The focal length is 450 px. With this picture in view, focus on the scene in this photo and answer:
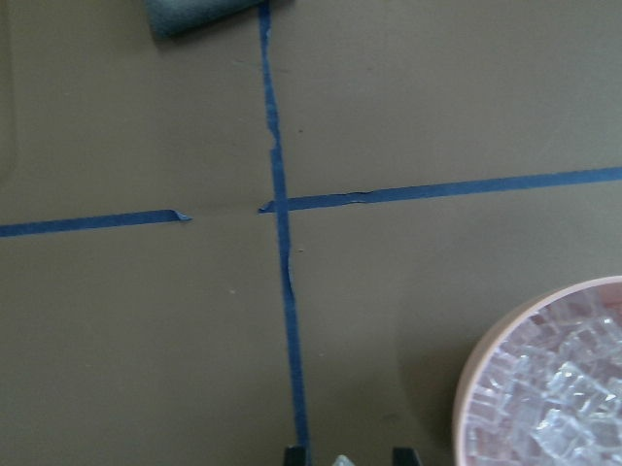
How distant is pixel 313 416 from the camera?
0.350 m

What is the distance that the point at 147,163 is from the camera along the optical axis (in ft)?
1.193

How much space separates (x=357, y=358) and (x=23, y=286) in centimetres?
27.7

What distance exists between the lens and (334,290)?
352mm

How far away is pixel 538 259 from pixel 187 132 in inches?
11.55

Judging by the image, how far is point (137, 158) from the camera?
364 mm

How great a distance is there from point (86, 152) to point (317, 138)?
0.189 metres

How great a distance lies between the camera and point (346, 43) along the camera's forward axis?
0.358 meters

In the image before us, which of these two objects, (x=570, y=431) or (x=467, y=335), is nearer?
(x=570, y=431)

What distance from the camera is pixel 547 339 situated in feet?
0.956

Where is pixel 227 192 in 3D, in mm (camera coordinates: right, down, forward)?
(-67, -31, 359)

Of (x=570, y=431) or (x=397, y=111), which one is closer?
(x=570, y=431)

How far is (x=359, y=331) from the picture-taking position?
13.79 inches

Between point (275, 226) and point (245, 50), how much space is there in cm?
14.4

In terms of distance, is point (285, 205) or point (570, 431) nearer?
point (570, 431)

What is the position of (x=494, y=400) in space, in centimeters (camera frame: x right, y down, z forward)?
(11.8, 11.0, 29.1)

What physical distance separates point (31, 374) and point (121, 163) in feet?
0.613

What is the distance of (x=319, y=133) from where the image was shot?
0.357 metres

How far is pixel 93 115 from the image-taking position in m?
0.368

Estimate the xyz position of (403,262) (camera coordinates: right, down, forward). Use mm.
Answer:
(71, 24, 350)

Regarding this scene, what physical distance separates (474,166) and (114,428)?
0.353 metres
